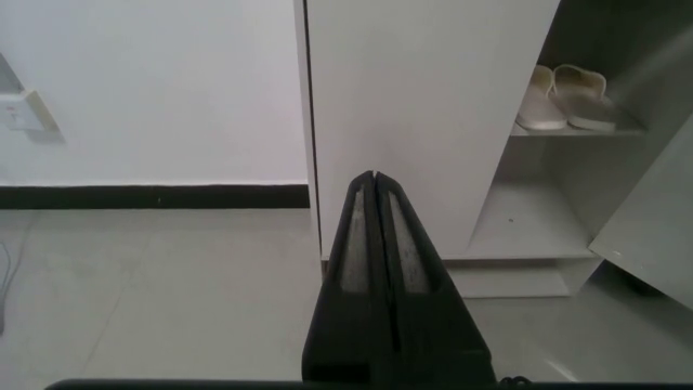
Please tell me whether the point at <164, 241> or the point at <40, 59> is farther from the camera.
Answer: It's the point at <164, 241>.
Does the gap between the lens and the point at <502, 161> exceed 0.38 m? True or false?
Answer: true
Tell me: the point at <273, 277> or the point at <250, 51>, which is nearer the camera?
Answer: The nearer one is the point at <250, 51>.
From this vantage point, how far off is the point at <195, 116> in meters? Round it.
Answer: It's 0.79 m away.
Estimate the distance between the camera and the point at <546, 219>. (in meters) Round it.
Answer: Estimated at 0.75 m.
